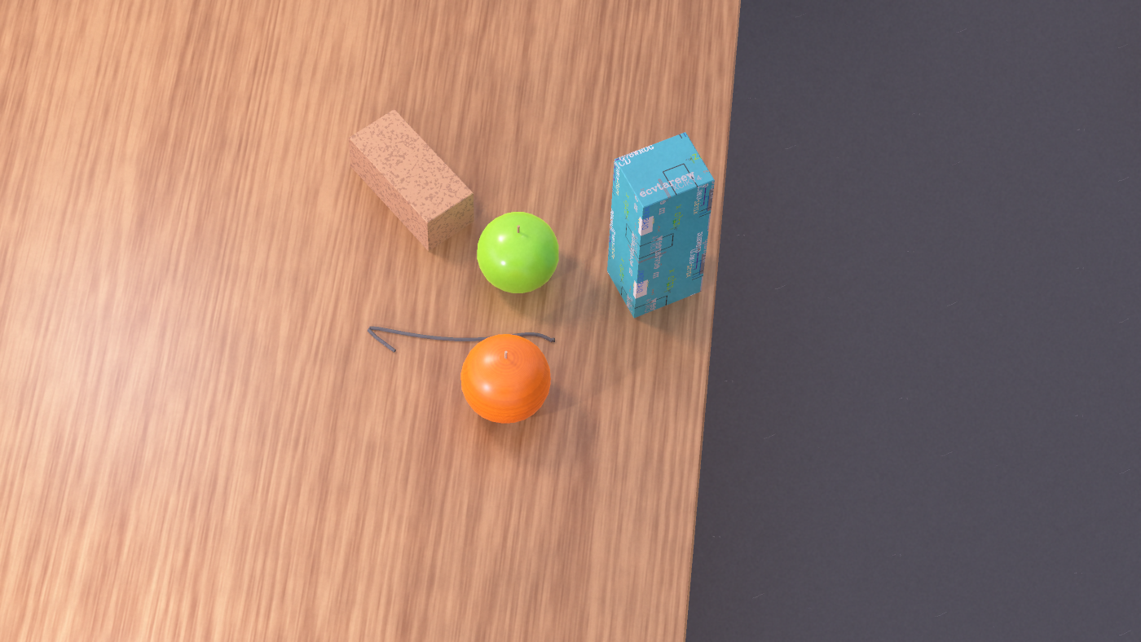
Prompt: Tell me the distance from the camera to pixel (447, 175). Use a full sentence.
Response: The z-distance from the camera to pixel (447, 175) is 2.71 m.

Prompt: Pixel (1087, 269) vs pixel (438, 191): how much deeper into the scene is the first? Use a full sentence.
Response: The offset in depth of pixel (1087, 269) relative to pixel (438, 191) is 0.84 m.

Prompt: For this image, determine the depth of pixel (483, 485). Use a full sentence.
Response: In camera coordinates, pixel (483, 485) has a depth of 2.60 m.

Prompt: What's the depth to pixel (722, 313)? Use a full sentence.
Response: Pixel (722, 313) lies at roughly 3.50 m from the camera.

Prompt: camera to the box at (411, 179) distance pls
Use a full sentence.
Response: The box at (411, 179) appears at a camera distance of 2.71 m.

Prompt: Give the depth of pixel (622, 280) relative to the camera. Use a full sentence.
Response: Relative to the camera, pixel (622, 280) sits at a depth of 2.68 m.

